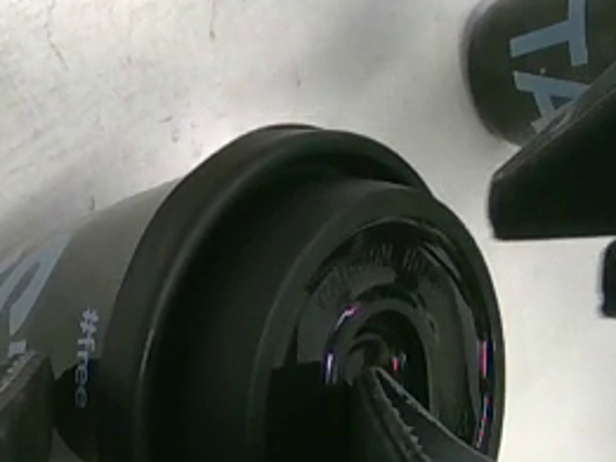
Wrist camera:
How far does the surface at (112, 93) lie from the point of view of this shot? 244 millimeters
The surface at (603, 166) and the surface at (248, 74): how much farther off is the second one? 90 millimeters
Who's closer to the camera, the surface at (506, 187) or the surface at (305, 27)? the surface at (506, 187)
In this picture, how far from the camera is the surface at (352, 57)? 324 millimeters
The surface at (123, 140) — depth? 246 millimeters
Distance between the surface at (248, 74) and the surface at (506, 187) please 115 millimeters
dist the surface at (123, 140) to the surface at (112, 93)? 13 millimeters
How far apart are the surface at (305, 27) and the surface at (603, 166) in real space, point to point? 137 millimeters
